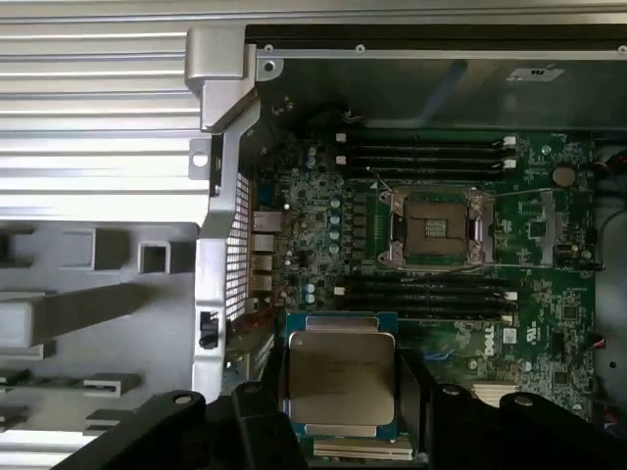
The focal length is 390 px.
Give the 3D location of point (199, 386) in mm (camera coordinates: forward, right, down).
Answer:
(204, -61, 78)

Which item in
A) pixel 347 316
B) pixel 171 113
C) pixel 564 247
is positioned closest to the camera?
pixel 347 316

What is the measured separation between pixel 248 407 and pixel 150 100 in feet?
1.21

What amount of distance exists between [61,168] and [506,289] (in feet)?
1.47

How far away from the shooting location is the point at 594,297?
344 millimetres

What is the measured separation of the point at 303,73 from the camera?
237 mm

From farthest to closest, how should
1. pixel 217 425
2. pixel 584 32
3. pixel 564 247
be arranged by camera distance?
pixel 564 247 → pixel 584 32 → pixel 217 425

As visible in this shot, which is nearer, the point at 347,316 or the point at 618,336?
the point at 347,316

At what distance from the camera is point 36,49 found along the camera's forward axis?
0.39m

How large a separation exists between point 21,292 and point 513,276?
46.9 centimetres

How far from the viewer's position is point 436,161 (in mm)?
355

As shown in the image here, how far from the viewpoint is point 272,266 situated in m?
0.36

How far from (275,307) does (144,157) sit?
7.82 inches

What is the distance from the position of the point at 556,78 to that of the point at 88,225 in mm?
415

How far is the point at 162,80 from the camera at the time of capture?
0.38 metres

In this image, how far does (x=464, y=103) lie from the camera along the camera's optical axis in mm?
299

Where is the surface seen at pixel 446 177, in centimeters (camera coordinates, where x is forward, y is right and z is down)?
(35.3, 12.2, -5.7)

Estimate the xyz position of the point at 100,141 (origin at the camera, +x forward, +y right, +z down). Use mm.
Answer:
(385, -214, -99)

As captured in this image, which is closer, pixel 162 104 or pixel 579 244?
pixel 579 244

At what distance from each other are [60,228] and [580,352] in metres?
0.51

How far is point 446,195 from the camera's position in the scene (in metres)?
0.35

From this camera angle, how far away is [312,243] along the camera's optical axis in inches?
14.20

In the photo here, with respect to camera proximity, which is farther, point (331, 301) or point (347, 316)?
point (331, 301)
